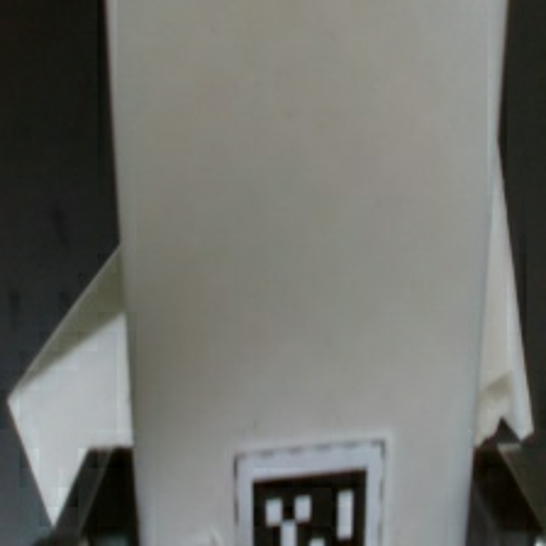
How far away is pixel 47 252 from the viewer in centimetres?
22.4

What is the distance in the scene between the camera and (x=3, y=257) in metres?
0.22

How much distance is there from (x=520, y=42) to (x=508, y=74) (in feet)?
0.04

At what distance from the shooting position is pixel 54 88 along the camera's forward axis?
0.21 m

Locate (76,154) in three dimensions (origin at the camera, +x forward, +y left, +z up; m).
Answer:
(0.218, 0.113, 0.036)

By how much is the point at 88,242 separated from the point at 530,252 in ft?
0.86

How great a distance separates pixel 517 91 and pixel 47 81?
266mm

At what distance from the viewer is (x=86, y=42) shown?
210 mm

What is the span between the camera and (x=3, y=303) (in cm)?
22.8

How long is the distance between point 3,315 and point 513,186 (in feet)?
1.00

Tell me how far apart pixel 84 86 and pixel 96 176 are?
0.03 m

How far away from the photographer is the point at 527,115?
0.741 feet

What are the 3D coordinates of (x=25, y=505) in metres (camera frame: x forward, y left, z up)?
(0.238, 0.155, -0.083)

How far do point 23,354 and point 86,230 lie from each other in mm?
60

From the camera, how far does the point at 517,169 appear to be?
0.753 ft

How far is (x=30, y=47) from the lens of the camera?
20.9 centimetres

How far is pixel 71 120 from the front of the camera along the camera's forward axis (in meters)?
0.21

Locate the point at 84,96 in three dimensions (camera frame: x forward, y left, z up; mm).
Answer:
(214, 107, 54)
